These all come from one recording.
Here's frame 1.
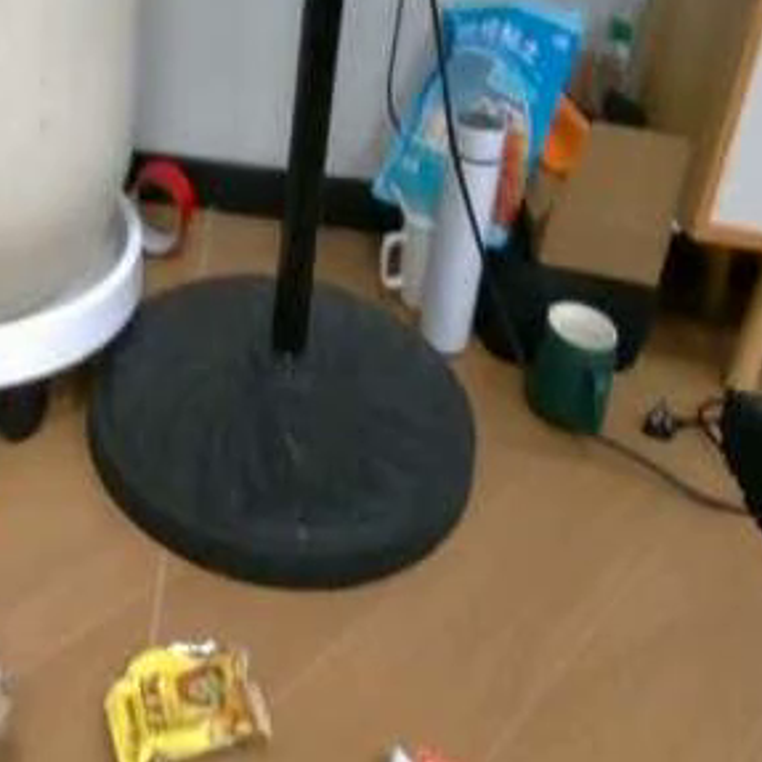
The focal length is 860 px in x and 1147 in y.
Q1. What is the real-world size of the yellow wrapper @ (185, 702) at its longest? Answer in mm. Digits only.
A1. 119

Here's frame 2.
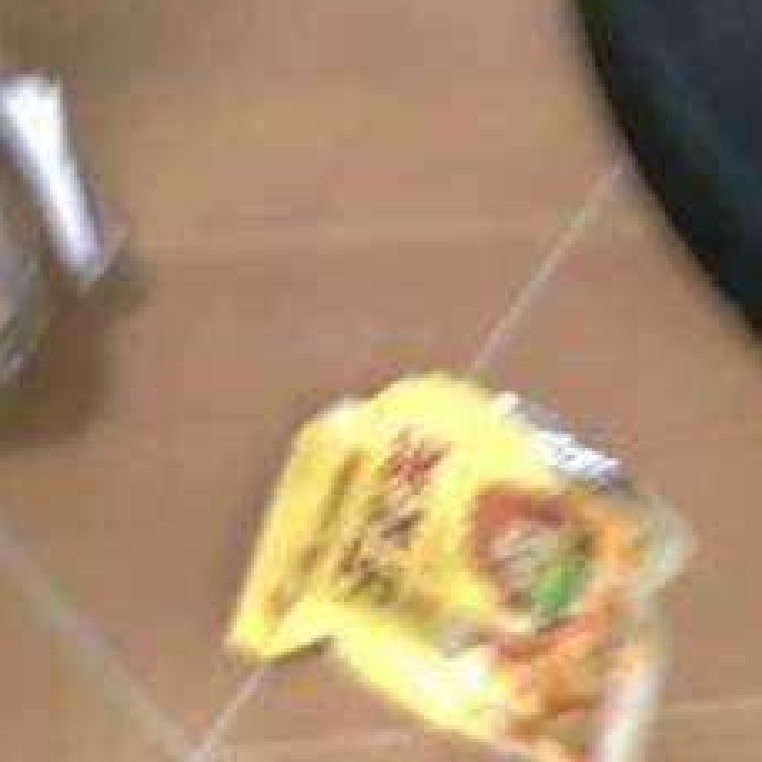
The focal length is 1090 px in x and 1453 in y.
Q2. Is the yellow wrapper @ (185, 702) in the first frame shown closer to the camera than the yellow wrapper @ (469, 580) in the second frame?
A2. nope

